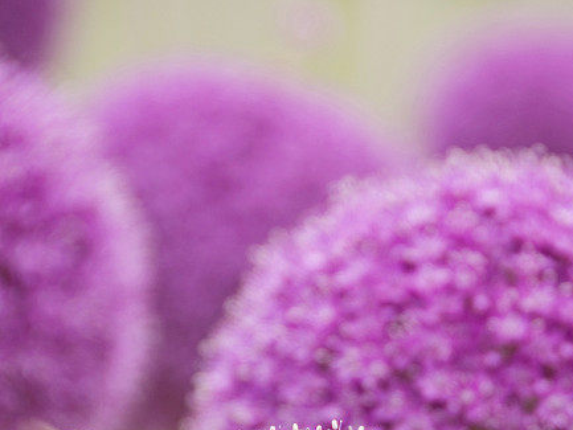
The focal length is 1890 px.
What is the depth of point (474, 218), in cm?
38.4
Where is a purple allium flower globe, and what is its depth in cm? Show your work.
Position in the image: (217, 189)
Edge pixels: (138, 428), (254, 78)
Size in the image = sqrt((254 - 138)**2 + (428 - 78)**2) = 369 px
True size ~ 9.9 cm
Distance = focal length * true size / size in the image = 1890 * 9.9 / 369 = 50.7 cm
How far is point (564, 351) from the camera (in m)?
0.367
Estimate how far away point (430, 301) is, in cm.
37.6
